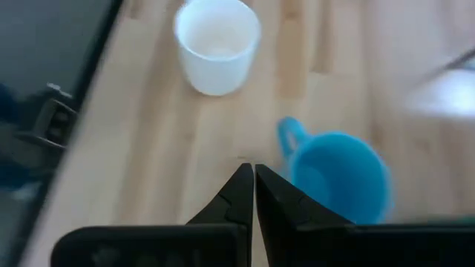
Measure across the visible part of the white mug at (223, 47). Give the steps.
Physical size ~ 7.6 cm
Opposite edges: (179, 47), (256, 47)
Apparent size = 256 - 179 = 77 px
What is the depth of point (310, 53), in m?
0.361
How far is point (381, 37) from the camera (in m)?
0.384
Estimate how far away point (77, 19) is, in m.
0.337
